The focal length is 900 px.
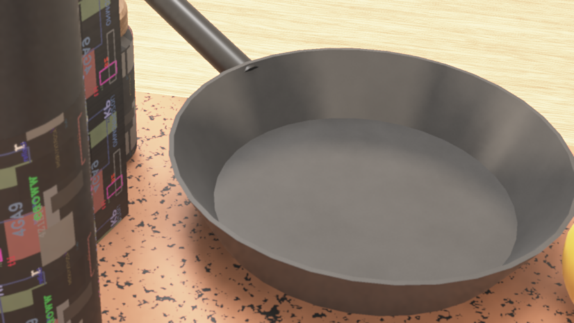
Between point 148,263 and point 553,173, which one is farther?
point 553,173

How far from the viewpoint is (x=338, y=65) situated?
24.52 inches

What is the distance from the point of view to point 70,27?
0.325 meters

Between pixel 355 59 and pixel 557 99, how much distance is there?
1.983 m

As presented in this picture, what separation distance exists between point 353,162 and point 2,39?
320mm

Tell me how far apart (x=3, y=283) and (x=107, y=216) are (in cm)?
15.7

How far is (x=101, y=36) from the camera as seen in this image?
1.466 feet

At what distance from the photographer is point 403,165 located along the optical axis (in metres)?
0.584

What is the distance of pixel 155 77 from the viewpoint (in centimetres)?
243.0

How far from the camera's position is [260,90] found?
603mm

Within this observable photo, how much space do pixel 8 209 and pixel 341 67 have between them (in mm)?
333

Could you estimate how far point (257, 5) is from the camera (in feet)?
9.298

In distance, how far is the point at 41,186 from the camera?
339 mm

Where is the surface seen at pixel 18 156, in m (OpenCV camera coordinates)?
(-0.097, -0.002, 0.324)

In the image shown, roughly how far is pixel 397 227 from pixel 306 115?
4.94 inches

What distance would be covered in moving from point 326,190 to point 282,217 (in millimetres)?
39

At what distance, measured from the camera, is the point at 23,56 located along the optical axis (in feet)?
1.003

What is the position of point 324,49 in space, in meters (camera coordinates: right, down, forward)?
(0.026, -0.078, 0.621)

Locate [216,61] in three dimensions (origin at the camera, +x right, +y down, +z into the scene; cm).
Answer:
(-4.8, -6.8, 60.8)

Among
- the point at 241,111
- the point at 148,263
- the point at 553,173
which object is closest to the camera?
the point at 148,263

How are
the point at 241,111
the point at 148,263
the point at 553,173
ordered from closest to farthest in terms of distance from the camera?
the point at 148,263 → the point at 553,173 → the point at 241,111

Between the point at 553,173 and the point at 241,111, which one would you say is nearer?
the point at 553,173

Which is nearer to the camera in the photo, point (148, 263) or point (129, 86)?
point (148, 263)
